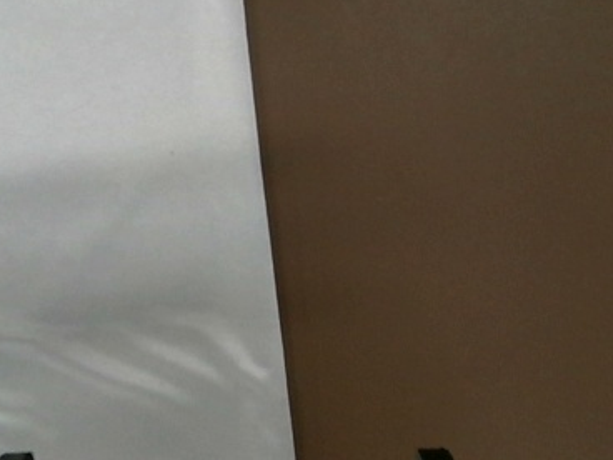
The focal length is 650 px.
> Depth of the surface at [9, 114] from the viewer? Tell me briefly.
The camera sees the surface at [9, 114] at a depth of 45.7 cm.
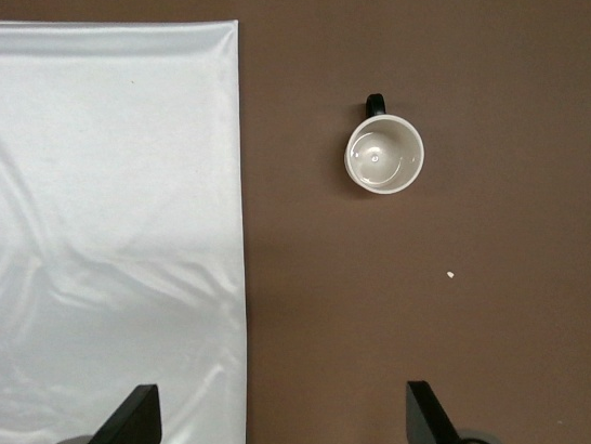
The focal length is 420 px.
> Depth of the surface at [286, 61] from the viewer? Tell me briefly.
The camera sees the surface at [286, 61] at a depth of 58.8 cm.
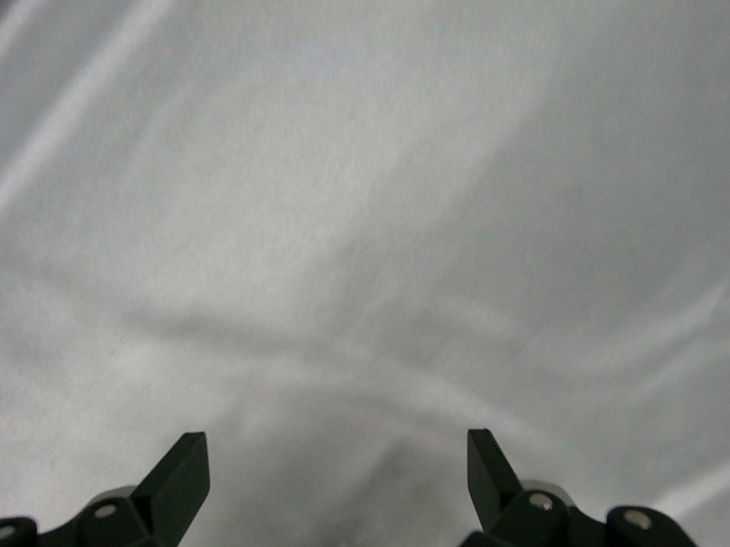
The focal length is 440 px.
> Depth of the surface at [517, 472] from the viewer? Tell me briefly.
The camera sees the surface at [517, 472] at a depth of 21.9 cm.
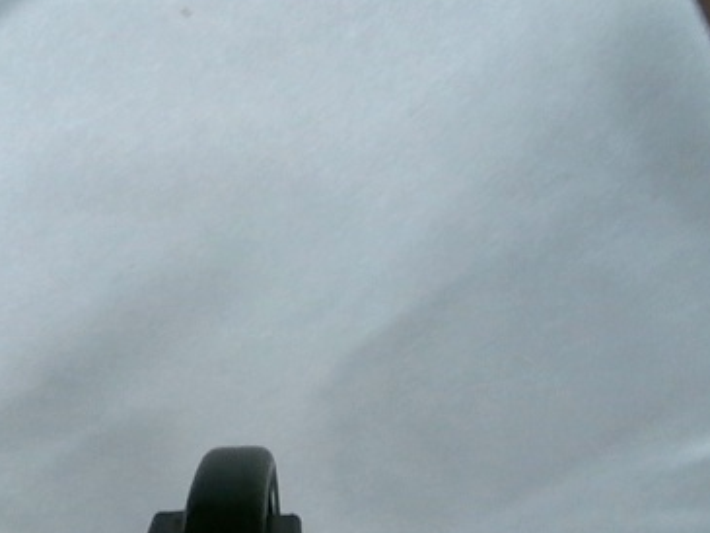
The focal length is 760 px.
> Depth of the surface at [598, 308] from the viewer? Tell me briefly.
The camera sees the surface at [598, 308] at a depth of 29.8 cm.
